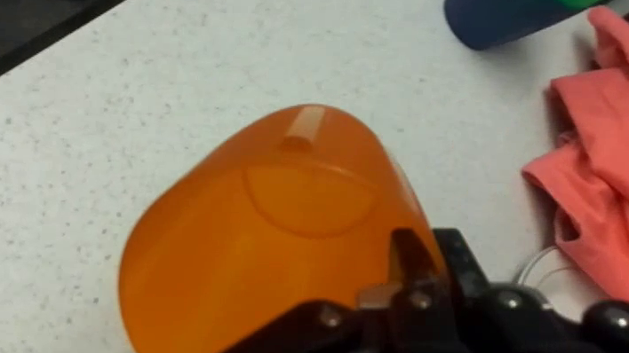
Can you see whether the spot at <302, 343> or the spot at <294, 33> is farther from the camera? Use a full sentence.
For the spot at <302, 343> versus the spot at <294, 33>, the deeper object is the spot at <294, 33>.
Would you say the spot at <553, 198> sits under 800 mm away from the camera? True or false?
true
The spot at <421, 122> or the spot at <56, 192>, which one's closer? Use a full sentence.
In this photo, of the spot at <56, 192> and the spot at <421, 122>, the one closer to the camera is the spot at <56, 192>.
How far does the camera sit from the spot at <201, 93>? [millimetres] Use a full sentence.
The spot at <201, 93> appears at a camera distance of 333 mm.
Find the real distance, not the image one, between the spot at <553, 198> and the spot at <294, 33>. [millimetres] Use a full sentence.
Going straight from the spot at <553, 198> to the spot at <294, 33> covers 220 mm.
